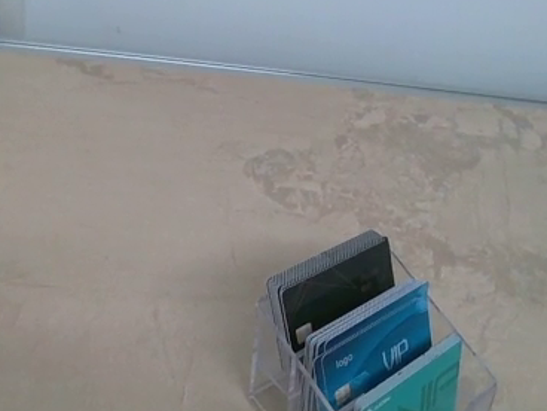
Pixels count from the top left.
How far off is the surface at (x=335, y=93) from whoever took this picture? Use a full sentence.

The surface at (x=335, y=93) appears at a camera distance of 0.612m.

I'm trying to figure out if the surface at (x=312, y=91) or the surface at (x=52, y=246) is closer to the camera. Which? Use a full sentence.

Comparing how far the surface at (x=312, y=91) and the surface at (x=52, y=246) are from the camera, the nearer is the surface at (x=52, y=246).

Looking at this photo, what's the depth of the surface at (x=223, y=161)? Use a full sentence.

Seen from the camera, the surface at (x=223, y=161) lies at a depth of 0.481m.

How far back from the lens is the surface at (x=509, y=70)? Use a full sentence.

From the viewpoint of this photo, the surface at (x=509, y=70) is 0.785m away.

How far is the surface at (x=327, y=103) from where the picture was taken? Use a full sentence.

The surface at (x=327, y=103) lies at roughly 0.593m from the camera.

